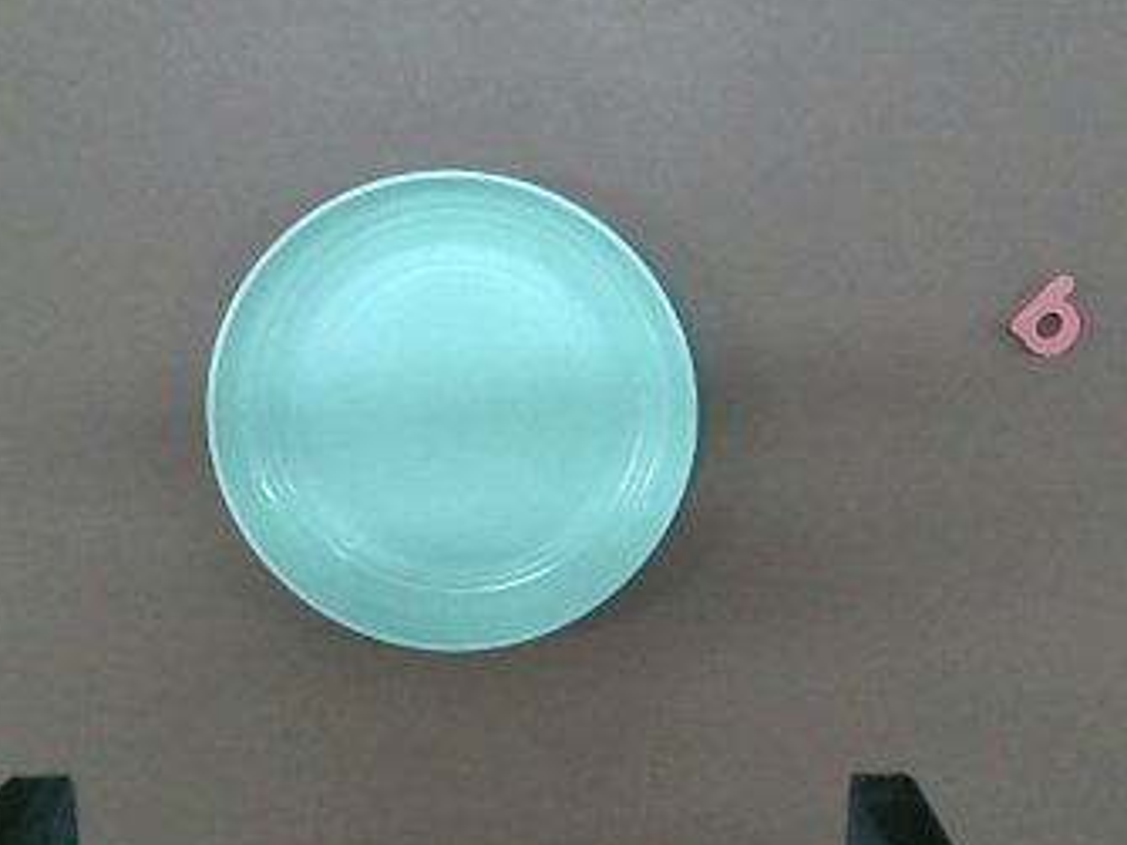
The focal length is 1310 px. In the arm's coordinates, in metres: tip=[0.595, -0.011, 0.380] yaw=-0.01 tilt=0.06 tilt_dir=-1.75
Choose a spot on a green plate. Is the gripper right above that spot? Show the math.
Green plate: at (455, 412)
Going straight down, the gripper lands at: (534, 321)
Gap right in the image ≈ -0.034 m
Gap up in the image ≈ -0.037 m
Image right, in the arm's axes = (cos(yaw), sin(yaw)) = (cos(-0.01), sin(-0.01)) = (1.000, -0.010)
Image up, in the arm's axes = (-sin(yaw), cos(yaw)) = (0.010, 1.000)
Move = gap right × image right + gap up × image up = -0.034 × (1.000, -0.010) + (-0.037) × (0.010, 1.000) = (-0.034, -0.037) m
Goal = tip + move = (0.595, -0.011) + (-0.034, -0.037) = (0.561, -0.048) m
Length of the move = √((-0.034)² + (-0.037)²) = 0.050 m
Lined up (within 0.02 m)? 0.050 ≥ 0.02, so no
